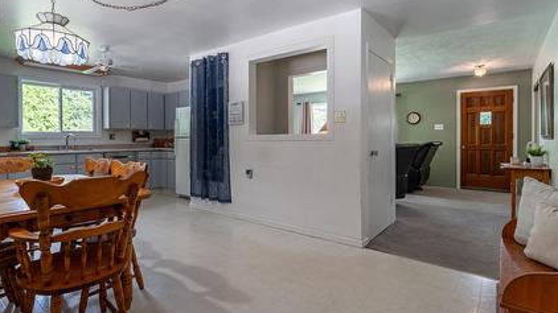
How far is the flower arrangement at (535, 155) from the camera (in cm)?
356.6
